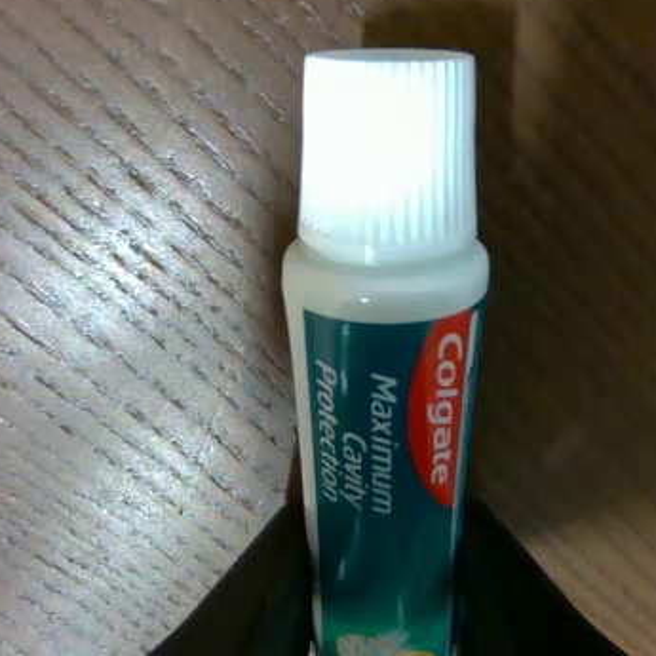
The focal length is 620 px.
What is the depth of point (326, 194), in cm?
6.5
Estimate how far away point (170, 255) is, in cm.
8.0
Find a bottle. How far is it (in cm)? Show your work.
Location: (385, 278)
Edge pixels: (291, 352), (476, 352)
Size in the image = 476 - 291 = 185 px
True size ~ 2.1 cm
Distance from the camera = focal length * true size / size in the image = 620 * 2.1 / 185 = 7.0 cm
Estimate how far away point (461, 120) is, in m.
0.064
